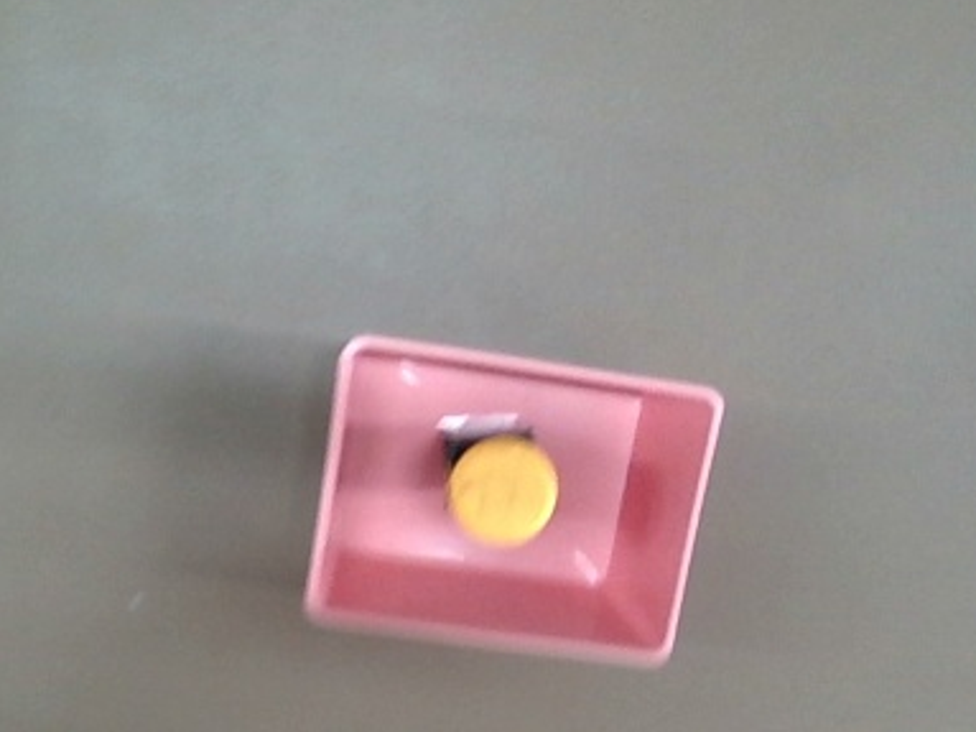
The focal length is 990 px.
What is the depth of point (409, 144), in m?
0.416
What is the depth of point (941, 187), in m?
0.428
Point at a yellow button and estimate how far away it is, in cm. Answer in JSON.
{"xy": [500, 485], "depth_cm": 35.8}
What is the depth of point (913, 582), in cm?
46.1
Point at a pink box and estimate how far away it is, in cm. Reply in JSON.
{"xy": [592, 590], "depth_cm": 44.5}
